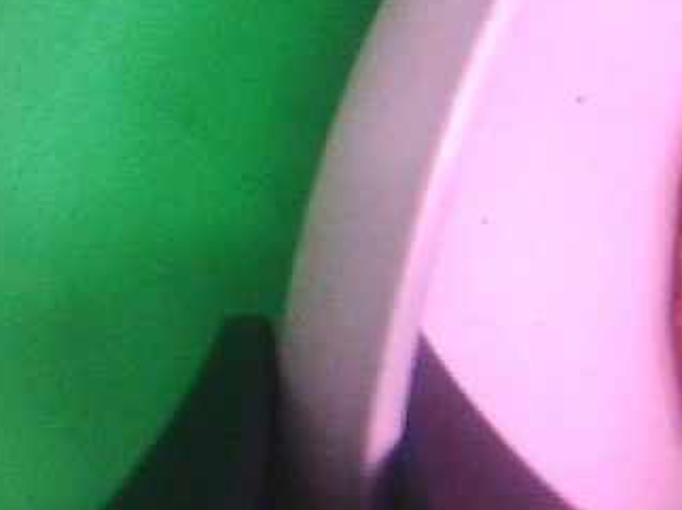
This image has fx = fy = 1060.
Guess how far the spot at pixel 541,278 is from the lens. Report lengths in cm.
approximately 14.9 centimetres
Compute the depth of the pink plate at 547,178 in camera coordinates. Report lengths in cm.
approximately 14.5 centimetres
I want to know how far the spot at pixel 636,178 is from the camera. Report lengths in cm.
approximately 15.7 centimetres
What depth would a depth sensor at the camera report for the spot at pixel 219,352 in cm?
approximately 10.7 centimetres
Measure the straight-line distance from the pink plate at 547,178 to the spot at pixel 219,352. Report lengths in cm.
approximately 5.9 centimetres
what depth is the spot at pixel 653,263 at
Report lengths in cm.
approximately 16.4 centimetres
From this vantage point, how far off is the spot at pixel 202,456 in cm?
approximately 8.8 centimetres
